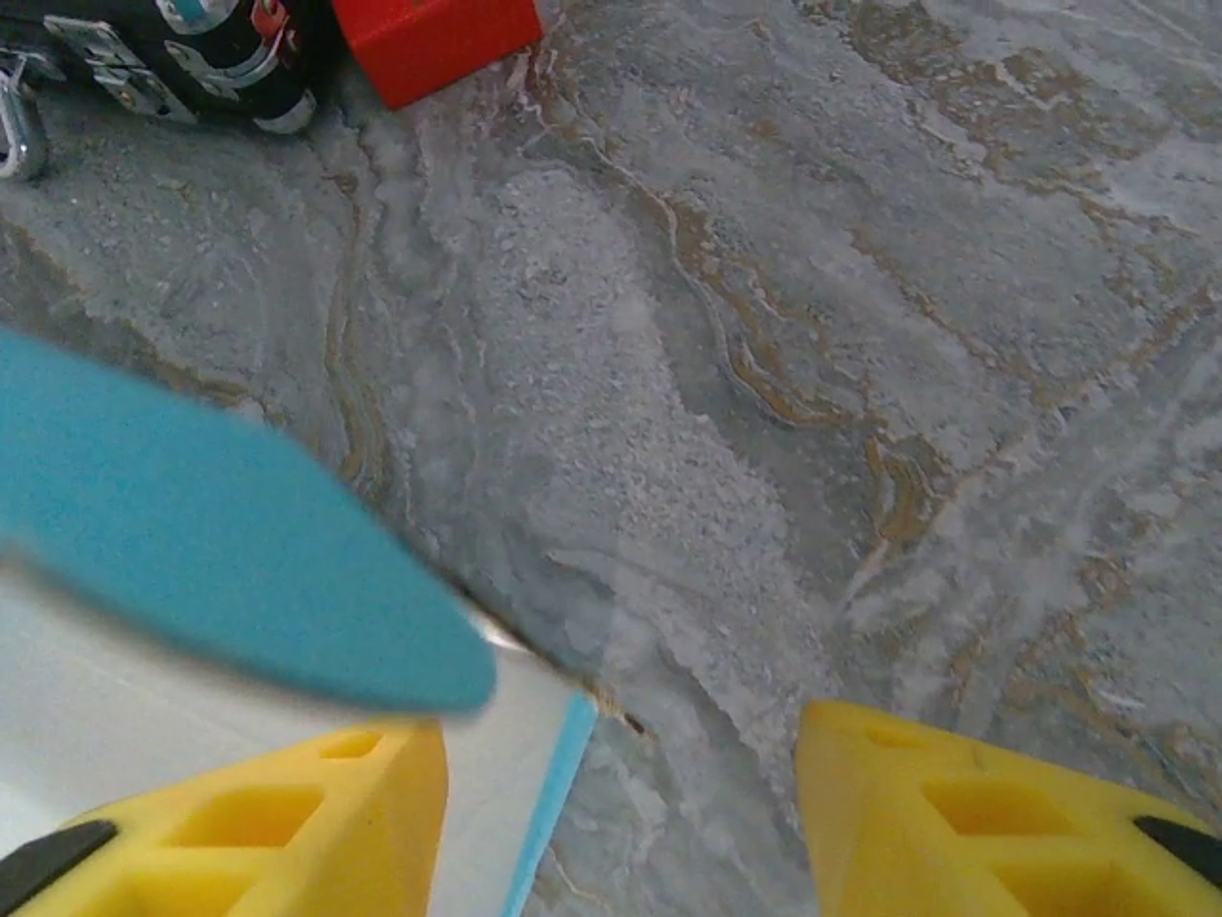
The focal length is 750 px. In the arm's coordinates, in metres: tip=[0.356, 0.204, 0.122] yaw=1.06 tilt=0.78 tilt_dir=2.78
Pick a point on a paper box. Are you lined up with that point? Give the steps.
Paper box: pixel (210, 535)
Going straight down, the gripper lands at: (683, 727)
Offset right in the image ≈ -0.136 m
Offset up in the image ≈ 0.055 m
Image right, in the arm's axes = (cos(yaw), sin(yaw)) = (cos(1.06), sin(1.06)) = (0.489, 0.872)
Image up, in the arm's axes = (-sin(yaw), cos(yaw)) = (-0.872, 0.489)
Move = offset right * image right + offset up * image up = -0.136 * (0.489, 0.872) + 0.055 * (-0.872, 0.489) = (-0.114, -0.092) m
New position = tip + move = (0.356, 0.204) + (-0.114, -0.092) = (0.242, 0.112) m
Length of the move = sqrt((-0.114)^2 + (-0.092)^2) = 0.146 m
Lined up (within 0.02 m)? 0.146 >= 0.02, so no
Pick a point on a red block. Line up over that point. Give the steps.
Red block: pixel (430, 39)
Going straight down, the gripper lands at: (683, 727)
Offset right in the image ≈ -0.068 m
Offset up in the image ≈ 0.211 m
Image right, in the arm's axes = (cos(yaw), sin(yaw)) = (cos(1.06), sin(1.06)) = (0.489, 0.872)
Image up, in the arm's axes = (-sin(yaw), cos(yaw)) = (-0.872, 0.489)
Move = offset right * image right + offset up * image up = -0.068 * (0.489, 0.872) + 0.211 * (-0.872, 0.489) = (-0.217, 0.044) m
New position = tip + move = (0.356, 0.204) + (-0.217, 0.044) = (0.139, 0.248) m
Length of the move = sqrt((-0.217)^2 + 0.044^2) = 0.221 m
Lined up already (within 0.02 m)? 0.221 >= 0.02, so no
